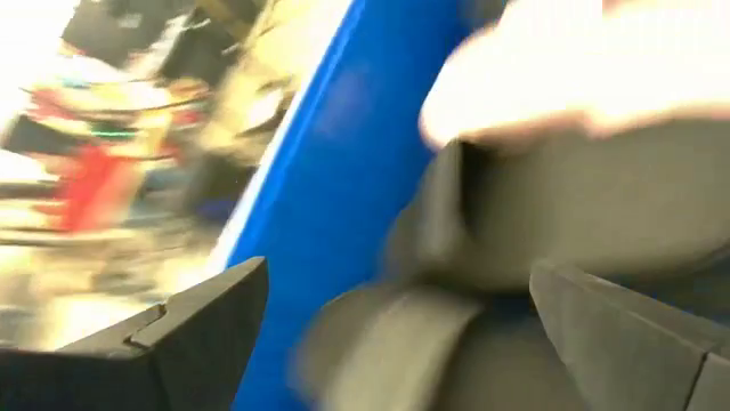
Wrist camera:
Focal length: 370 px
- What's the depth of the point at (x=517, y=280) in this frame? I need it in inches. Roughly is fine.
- Its depth is about 8 inches.
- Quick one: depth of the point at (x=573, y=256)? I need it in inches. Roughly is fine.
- Somewhere near 8 inches.
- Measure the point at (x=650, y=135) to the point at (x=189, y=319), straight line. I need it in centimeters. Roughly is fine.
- 21 centimeters
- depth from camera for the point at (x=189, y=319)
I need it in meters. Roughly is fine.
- Roughly 0.07 meters.
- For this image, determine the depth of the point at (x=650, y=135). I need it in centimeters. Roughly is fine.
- The camera is 18 centimeters from the point at (x=650, y=135).
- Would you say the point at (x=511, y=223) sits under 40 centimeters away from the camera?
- Yes.
